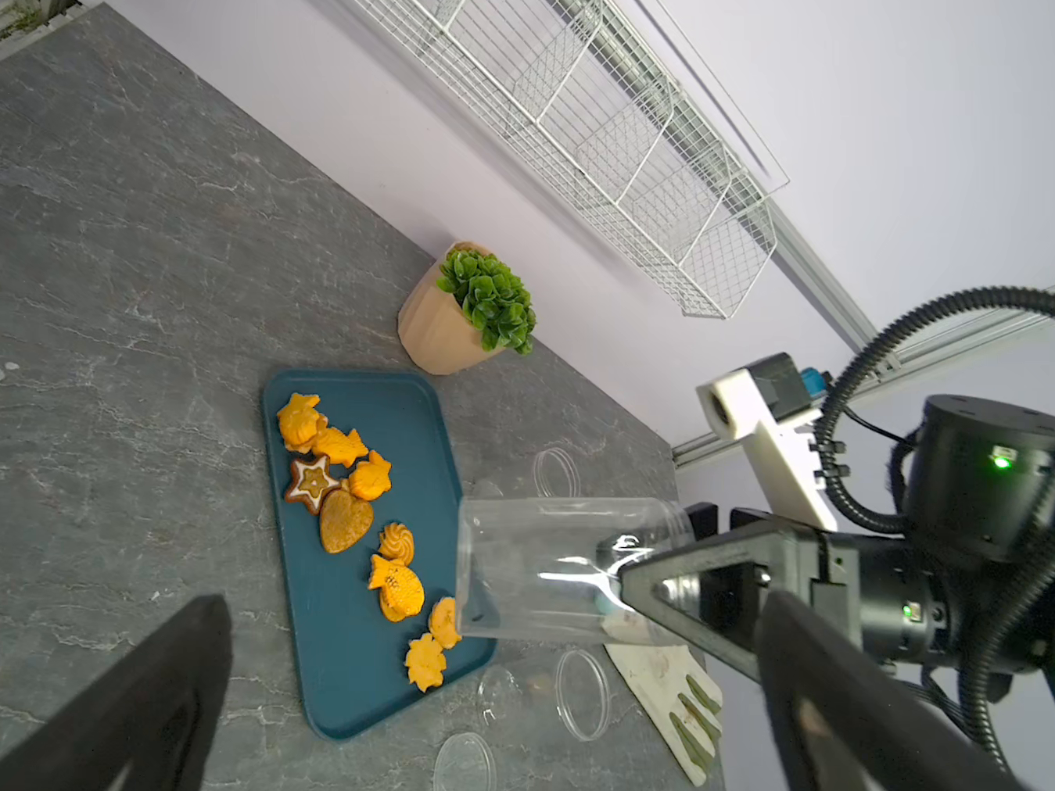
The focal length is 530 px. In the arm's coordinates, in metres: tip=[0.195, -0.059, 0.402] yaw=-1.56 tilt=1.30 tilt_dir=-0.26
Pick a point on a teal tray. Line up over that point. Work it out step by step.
Teal tray: pixel (365, 670)
Where the gripper would land: (32, 762)
Gap right in the picture ~ 0.212 m
Gap up in the picture ~ 0.068 m
Picture right, in the arm's axes = (cos(yaw), sin(yaw)) = (cos(-1.56), sin(-1.56)) = (0.011, -1.000)
Picture up, in the arm's axes = (-sin(yaw), cos(yaw)) = (1.000, 0.011)
Move = gap right * picture right + gap up * picture up = 0.212 * (0.011, -1.000) + 0.068 * (1.000, 0.011) = (0.070, -0.211) m
Goal = tip + move = (0.195, -0.059) + (0.070, -0.211) = (0.265, -0.270) m
Length of the move = sqrt(0.070**2 + (-0.211)**2) = 0.222 m
Already lined up (within 0.02 m)? 0.222 >= 0.02, so no
